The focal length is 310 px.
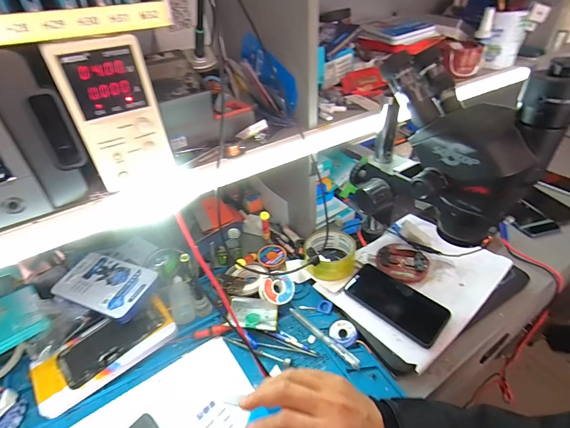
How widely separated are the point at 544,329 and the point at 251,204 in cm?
148.7

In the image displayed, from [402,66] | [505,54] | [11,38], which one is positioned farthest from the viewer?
[505,54]

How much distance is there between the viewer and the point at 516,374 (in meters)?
1.261

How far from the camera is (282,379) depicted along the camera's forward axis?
11.41 inches

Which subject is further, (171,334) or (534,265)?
(534,265)

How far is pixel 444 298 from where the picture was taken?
501 mm

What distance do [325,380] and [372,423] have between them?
5.1 cm

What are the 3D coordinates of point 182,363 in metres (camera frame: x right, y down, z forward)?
(-0.153, 0.221, 0.456)

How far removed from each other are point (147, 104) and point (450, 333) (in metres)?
0.500

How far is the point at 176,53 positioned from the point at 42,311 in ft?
1.477

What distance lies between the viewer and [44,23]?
265 mm

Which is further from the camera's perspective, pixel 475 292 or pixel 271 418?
pixel 475 292

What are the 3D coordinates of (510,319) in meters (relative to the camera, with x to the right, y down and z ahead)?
(0.383, 0.178, 0.527)

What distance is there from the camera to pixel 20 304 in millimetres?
506

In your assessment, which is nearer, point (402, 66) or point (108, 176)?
point (108, 176)

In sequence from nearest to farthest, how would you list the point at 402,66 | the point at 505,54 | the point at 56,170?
the point at 56,170
the point at 402,66
the point at 505,54

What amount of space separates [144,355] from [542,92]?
0.584 m

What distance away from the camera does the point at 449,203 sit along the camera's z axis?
40.8 centimetres

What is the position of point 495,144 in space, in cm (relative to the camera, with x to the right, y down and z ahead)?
(22.3, -7.3, 32.8)

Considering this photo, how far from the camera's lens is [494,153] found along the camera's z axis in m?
0.328

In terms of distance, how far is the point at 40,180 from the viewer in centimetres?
31.0

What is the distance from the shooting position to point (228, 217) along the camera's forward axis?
68.9 centimetres

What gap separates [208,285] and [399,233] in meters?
0.379
